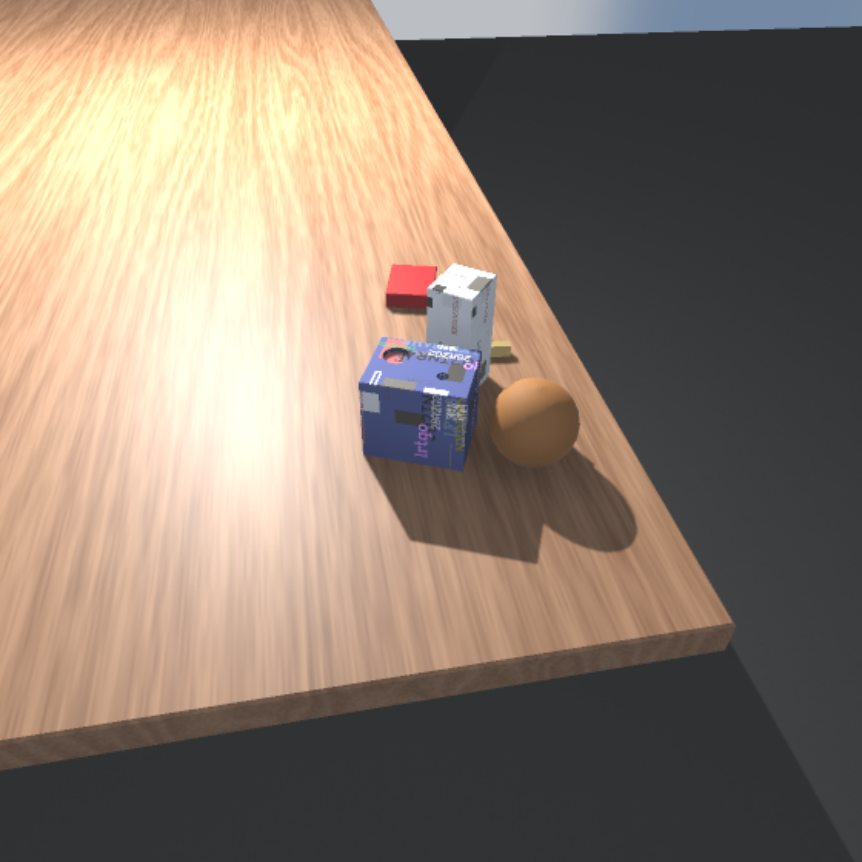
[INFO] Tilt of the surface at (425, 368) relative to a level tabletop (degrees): 0
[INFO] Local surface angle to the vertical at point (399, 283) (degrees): 90
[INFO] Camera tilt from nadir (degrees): 49
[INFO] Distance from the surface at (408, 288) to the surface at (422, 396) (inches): 10
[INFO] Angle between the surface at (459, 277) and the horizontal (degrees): 0
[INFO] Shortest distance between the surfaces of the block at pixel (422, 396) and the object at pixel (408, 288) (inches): 6
